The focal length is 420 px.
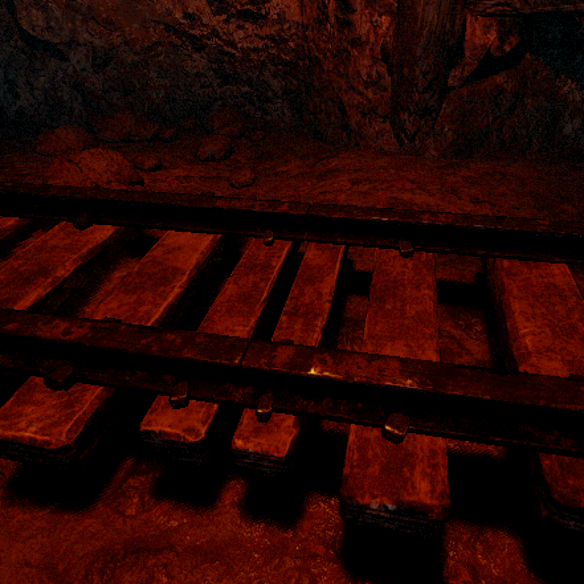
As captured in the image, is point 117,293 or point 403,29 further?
point 403,29

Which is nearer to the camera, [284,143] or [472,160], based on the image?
[472,160]

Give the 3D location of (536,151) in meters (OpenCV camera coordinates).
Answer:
(1.71, -0.97, 2.87)

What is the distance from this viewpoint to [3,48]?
138 inches

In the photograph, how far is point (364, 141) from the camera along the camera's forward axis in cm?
278

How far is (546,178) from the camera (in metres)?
2.44

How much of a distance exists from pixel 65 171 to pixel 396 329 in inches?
67.1

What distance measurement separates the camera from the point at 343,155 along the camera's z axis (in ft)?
8.70

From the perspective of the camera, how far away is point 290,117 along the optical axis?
3.42 metres

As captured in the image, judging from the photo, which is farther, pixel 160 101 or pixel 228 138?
pixel 160 101

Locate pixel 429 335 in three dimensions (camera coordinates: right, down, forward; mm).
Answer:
(360, 114, 1076)

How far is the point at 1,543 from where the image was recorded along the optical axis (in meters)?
0.94

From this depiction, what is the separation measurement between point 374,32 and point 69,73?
238 cm

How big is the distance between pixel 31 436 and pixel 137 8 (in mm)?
3436

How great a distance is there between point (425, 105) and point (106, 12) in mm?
2478

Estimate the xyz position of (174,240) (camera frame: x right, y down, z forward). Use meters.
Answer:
(-0.41, -0.18, 1.53)

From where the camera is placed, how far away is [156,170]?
2463mm

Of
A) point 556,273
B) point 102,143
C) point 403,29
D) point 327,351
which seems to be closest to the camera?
point 327,351

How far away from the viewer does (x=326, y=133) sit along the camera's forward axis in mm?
3080

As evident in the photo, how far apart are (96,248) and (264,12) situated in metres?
2.47

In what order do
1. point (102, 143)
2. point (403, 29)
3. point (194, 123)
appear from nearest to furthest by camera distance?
1. point (403, 29)
2. point (102, 143)
3. point (194, 123)

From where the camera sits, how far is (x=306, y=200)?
7.42 ft

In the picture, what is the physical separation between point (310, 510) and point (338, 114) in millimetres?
2638
